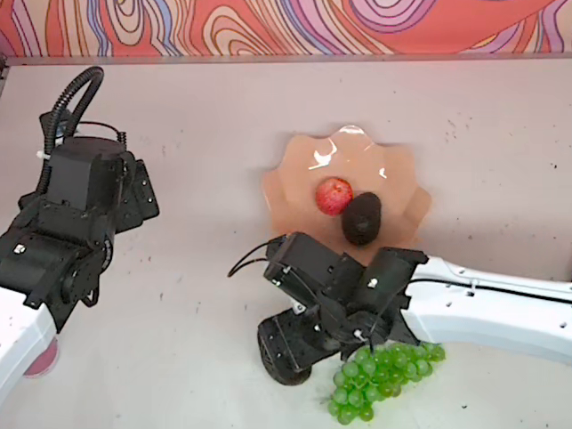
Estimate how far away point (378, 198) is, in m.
1.008
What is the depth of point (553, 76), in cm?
123.9
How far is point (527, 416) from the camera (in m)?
0.836
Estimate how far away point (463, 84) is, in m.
1.234
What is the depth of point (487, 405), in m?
0.844
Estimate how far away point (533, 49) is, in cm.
128.6
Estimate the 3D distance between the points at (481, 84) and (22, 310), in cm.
96.2
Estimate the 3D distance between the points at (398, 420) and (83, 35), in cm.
85.2
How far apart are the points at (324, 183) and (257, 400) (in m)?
0.333
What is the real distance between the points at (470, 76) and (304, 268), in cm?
72.6
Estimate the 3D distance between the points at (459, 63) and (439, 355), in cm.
59.7
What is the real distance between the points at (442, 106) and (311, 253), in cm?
61.3
